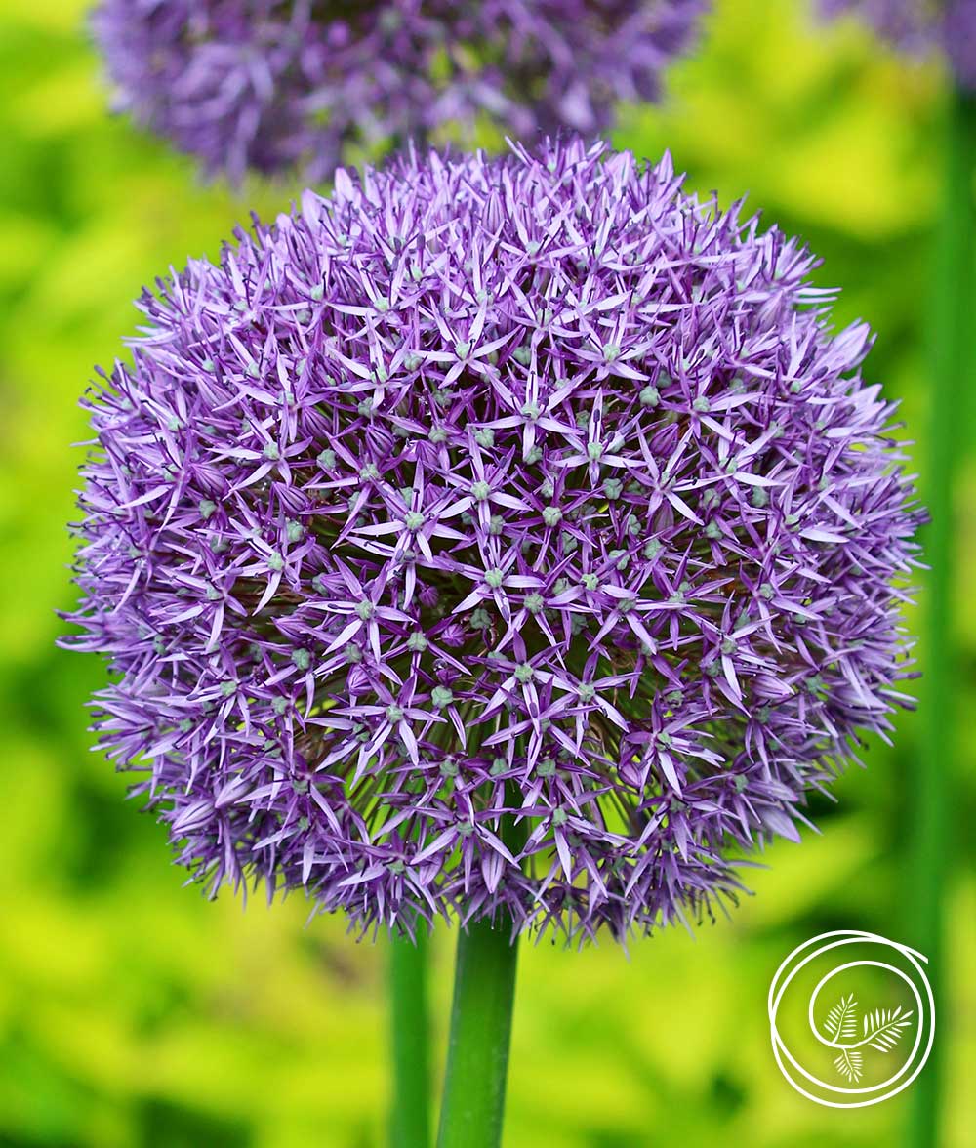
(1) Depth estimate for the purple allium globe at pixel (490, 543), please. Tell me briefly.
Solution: Its depth is about 31 cm.
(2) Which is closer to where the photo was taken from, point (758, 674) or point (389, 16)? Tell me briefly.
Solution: Point (758, 674) is closer to the camera.
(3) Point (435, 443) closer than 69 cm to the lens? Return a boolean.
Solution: true
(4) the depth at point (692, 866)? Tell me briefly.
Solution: Close to 33 cm.
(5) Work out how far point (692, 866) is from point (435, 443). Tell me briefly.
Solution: The distance is about 7 cm.
